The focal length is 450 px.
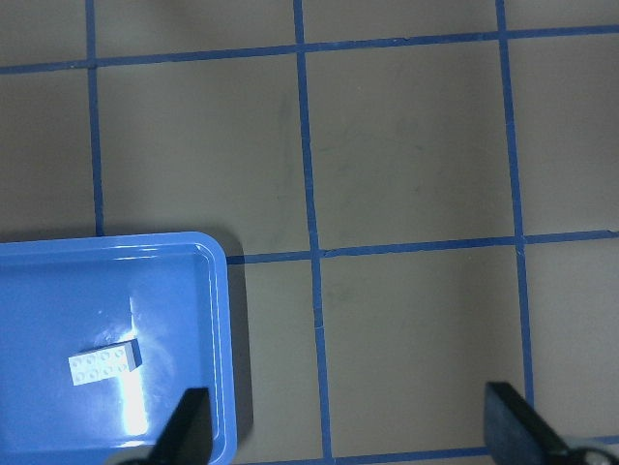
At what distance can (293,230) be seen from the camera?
520mm

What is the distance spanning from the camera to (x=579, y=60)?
1.718 feet

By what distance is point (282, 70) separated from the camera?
0.52m

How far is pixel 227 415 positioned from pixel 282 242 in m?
0.20

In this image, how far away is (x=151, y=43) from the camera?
20.56 inches

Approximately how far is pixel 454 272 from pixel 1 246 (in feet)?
1.66

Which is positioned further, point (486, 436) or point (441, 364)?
point (441, 364)

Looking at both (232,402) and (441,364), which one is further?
(441,364)

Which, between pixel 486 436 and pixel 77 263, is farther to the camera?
pixel 77 263

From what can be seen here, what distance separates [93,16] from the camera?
1.714 ft

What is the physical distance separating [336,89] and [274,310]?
265mm

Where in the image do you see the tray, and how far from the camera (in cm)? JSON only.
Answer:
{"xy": [58, 290], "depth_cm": 51.8}

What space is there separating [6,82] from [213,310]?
0.36m

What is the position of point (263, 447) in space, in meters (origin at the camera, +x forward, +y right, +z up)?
(0.516, -0.055, -0.246)

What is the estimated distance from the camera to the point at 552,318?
52.0 centimetres

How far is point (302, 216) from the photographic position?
520 mm

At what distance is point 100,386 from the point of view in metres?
0.52

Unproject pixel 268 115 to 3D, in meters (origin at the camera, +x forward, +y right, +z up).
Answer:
(0.521, -0.050, 0.135)

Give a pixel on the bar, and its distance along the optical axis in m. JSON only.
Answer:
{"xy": [103, 362], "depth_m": 0.497}
